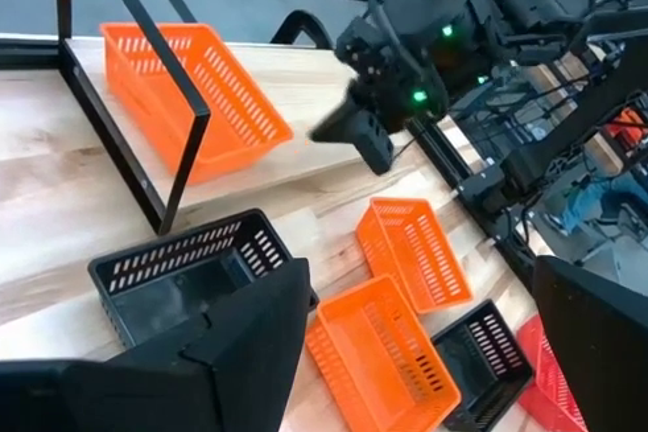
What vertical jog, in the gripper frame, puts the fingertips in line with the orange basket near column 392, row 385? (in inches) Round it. 12 in down
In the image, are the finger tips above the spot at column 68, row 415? yes
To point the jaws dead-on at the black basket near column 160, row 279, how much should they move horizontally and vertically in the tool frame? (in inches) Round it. 8 in to the left and 5 in down
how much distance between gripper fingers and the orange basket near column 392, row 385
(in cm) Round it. 40 cm
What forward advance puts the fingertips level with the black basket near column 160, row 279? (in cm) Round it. 23 cm
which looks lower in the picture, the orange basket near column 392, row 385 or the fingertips the orange basket near column 392, row 385
